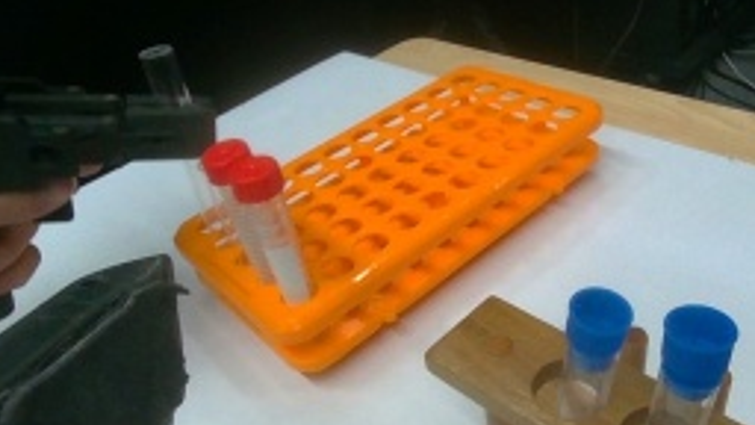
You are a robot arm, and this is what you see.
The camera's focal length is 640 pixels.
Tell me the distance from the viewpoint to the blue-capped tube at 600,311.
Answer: roughly 6.5in
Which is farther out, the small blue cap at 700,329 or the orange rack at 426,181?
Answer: the orange rack
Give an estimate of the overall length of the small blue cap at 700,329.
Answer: roughly 0.9in
